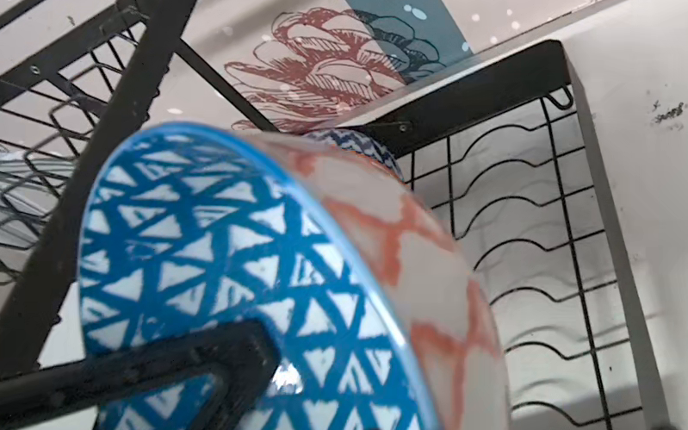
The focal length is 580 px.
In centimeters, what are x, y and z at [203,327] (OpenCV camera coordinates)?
(-3.4, 2.7, 18.2)

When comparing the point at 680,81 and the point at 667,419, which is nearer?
the point at 667,419

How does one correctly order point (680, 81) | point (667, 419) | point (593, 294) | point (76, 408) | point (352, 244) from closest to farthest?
point (352, 244), point (76, 408), point (667, 419), point (593, 294), point (680, 81)

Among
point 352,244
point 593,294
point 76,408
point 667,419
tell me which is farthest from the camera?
point 593,294

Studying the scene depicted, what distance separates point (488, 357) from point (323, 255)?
69 mm

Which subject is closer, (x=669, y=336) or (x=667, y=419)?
(x=667, y=419)

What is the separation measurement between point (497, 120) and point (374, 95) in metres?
0.231

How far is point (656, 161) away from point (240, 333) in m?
0.326

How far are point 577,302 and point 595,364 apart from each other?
0.040 metres

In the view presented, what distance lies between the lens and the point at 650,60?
1.391 ft

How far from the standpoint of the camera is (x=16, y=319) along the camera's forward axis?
0.267m

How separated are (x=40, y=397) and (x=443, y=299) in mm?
100

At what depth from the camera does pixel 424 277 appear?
0.342 ft

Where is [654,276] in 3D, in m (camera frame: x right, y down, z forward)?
(0.199, 0.040, 0.347)

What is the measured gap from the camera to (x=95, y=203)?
0.501 ft

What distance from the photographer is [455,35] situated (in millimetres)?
597

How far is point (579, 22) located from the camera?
499 mm

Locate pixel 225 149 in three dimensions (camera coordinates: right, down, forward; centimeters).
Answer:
(-2.0, -1.2, 11.9)

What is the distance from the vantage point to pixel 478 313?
0.112 m

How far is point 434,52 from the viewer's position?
618mm

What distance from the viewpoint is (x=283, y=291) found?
0.181 meters

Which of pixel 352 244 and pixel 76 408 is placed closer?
pixel 352 244

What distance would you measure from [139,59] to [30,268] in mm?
117
